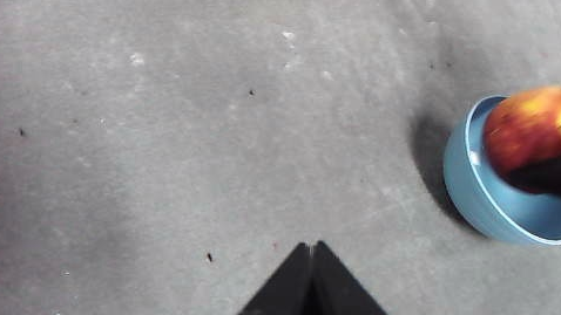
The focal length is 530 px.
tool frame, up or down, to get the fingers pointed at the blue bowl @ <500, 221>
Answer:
Shift down.
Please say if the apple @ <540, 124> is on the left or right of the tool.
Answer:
Confirmed: right.
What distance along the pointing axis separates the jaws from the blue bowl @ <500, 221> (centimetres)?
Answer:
Still 22.0 centimetres.
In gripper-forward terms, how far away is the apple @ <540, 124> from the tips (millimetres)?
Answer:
219 millimetres.
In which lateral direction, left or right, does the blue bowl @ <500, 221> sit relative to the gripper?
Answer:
Right, no doubt.
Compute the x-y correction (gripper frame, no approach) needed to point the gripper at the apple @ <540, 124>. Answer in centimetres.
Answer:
It's 14.6 centimetres to the right and 4.8 centimetres down in the gripper's frame.
